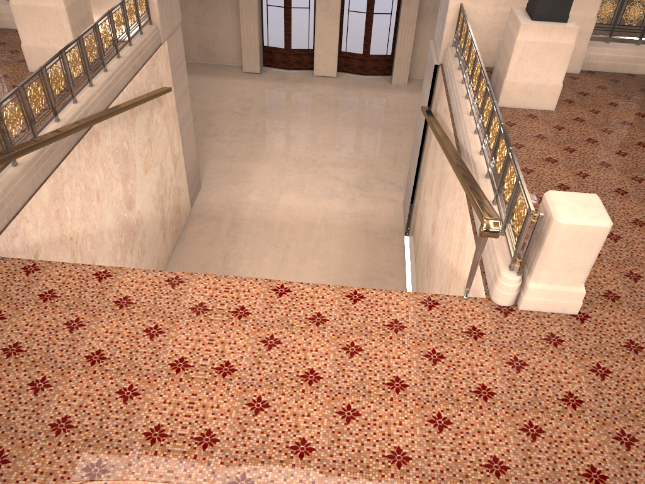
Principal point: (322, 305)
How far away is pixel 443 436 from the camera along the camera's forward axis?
11.0 feet

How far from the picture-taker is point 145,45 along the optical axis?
7.41 meters

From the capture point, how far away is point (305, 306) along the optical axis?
414 centimetres

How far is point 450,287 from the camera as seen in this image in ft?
18.7

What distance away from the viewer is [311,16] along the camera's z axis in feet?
46.8

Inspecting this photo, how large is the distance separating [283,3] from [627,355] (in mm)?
13264

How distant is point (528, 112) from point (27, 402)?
6.24 meters

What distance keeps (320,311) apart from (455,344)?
1.00 m

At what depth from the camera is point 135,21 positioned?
7803 millimetres

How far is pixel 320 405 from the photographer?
3491mm

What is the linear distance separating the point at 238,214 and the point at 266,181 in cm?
124

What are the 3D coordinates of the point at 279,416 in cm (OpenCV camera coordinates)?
(-26, 68, 342)

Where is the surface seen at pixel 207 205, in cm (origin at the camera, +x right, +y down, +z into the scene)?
(-214, -187, 1033)

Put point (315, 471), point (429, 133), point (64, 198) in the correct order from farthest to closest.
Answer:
1. point (429, 133)
2. point (64, 198)
3. point (315, 471)

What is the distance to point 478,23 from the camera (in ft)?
24.5

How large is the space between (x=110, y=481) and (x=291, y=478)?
1.00 m

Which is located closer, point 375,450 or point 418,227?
point 375,450

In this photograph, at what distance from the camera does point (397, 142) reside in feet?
40.8

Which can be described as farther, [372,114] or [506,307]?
[372,114]

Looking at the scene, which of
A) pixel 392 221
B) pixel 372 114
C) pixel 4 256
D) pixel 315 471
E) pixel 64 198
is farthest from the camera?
pixel 372 114

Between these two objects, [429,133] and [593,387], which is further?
[429,133]

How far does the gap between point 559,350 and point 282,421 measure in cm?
203

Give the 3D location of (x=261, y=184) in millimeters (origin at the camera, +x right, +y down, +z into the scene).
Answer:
(-1208, -2374, 10914)
